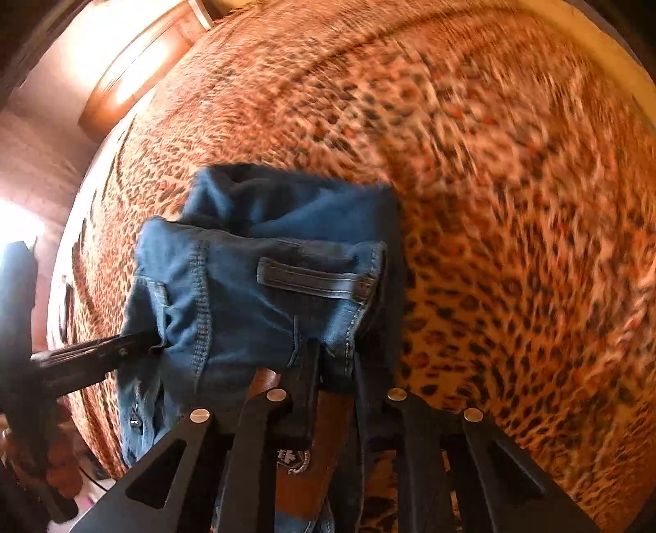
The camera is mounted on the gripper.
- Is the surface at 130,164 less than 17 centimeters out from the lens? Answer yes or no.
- no
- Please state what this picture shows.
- The picture shows a folded blue denim garment on a leopard-print cover, with black gripper jaws reaching in from the bottom edge.
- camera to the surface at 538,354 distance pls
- 11.5 centimeters
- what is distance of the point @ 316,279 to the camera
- 11.4 centimeters
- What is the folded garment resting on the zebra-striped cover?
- The cover has a leopard-spot print rather than zebra stripes, and the garment on it is made of blue denim.
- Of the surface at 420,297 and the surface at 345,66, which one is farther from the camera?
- the surface at 345,66
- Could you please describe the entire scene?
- A blue denim garment lies folded on a bed-like surface covered in orange and black leopard-print fabric, with a brown strap-like item beside the lower part of the denim. Black gripper parts extend in from the bottom, and another dark tool with a hand near it is at the left. A wooden panel and a bright patch of light appear towards the upper left and left edge.
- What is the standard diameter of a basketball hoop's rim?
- A standard basketball rim has an inside diameter of 18 inches, or approximately 46 centimetres.
